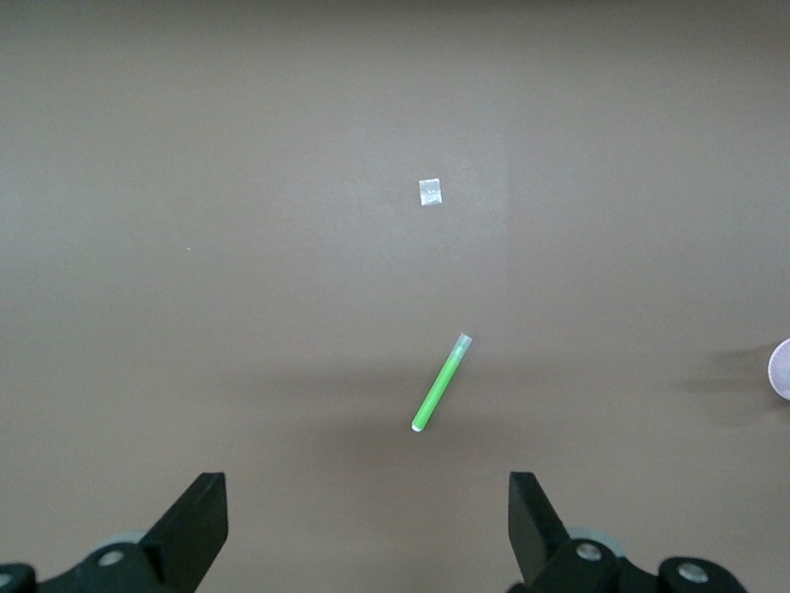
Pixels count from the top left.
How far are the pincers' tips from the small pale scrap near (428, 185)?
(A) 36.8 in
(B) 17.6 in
B
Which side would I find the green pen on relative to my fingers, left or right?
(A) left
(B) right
B
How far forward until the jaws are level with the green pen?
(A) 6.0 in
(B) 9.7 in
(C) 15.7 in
C
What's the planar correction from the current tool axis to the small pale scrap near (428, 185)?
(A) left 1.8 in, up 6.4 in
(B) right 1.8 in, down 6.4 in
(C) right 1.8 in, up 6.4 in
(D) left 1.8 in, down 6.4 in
C
